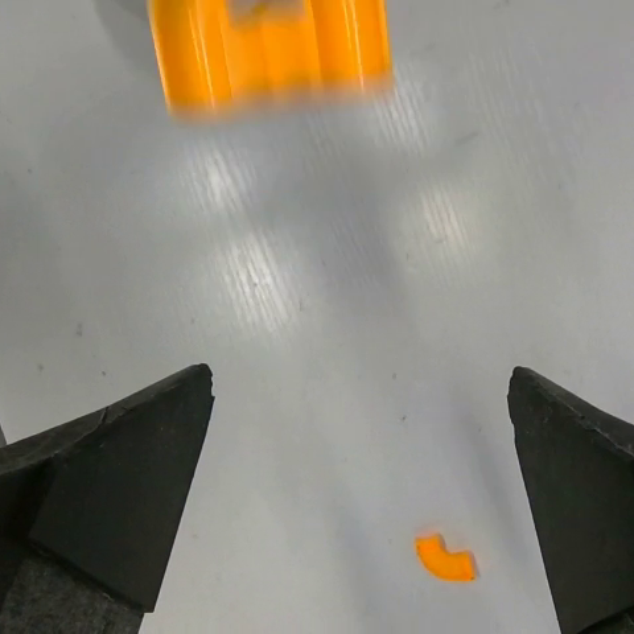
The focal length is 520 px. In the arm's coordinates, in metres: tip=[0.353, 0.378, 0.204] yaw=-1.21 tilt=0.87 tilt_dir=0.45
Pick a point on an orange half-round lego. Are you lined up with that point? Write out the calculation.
Orange half-round lego: at (449, 567)
Spot straight below the gripper: (399, 340)
Offset right in the picture: about 0.034 m
Offset up in the picture: about -0.147 m
Picture right, in the arm's axes = (cos(yaw), sin(yaw)) = (cos(-1.21), sin(-1.21)) = (0.353, -0.936)
Picture up, in the arm's axes = (-sin(yaw), cos(yaw)) = (0.936, 0.353)
Move = offset right * picture right + offset up * picture up = 0.034 * (0.353, -0.936) + (-0.147) * (0.936, 0.353) = (-0.126, -0.084) m
Goal = tip + move = (0.353, 0.378) + (-0.126, -0.084) = (0.227, 0.294) m
Length of the move = sqrt((-0.126)^2 + (-0.084)^2) = 0.151 m
Lined up (within 0.02 m)? 0.151 >= 0.02, so no
